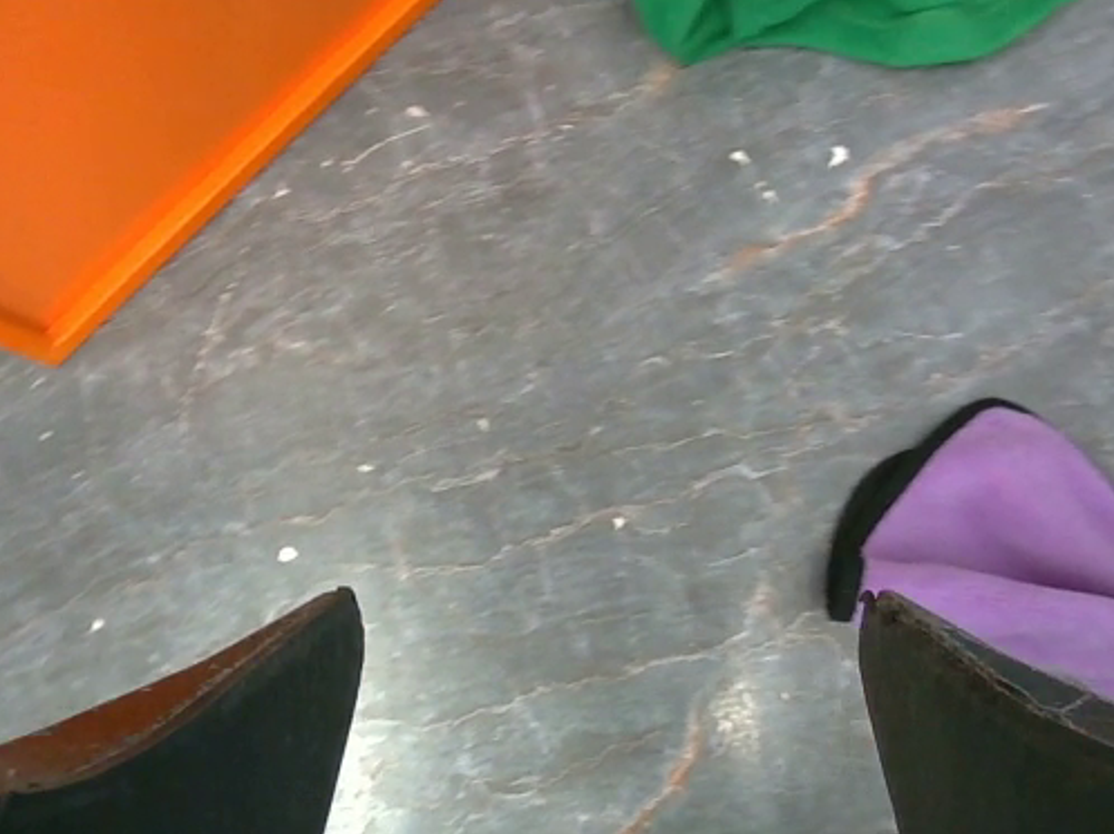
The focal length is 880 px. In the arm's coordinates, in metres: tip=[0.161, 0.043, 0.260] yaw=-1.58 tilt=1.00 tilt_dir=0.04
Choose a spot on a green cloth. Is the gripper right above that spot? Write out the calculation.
Green cloth: at (878, 23)
Where the gripper would land: (645, 618)
Gap right in the image ≈ 0.109 m
Gap up in the image ≈ 0.278 m
Image right, in the arm's axes = (cos(yaw), sin(yaw)) = (cos(-1.58), sin(-1.58)) = (-0.009, -1.000)
Image up, in the arm's axes = (-sin(yaw), cos(yaw)) = (1.000, -0.009)
Move = gap right * image right + gap up * image up = 0.109 * (-0.009, -1.000) + 0.278 * (1.000, -0.009) = (0.277, -0.112) m
Target = tip + move = (0.161, 0.043) + (0.277, -0.112) = (0.438, -0.069) m
Distance to move = sqrt(0.277^2 + (-0.112)^2) = 0.299 m
Lined up (within 0.02 m)? 0.299 >= 0.02, so no
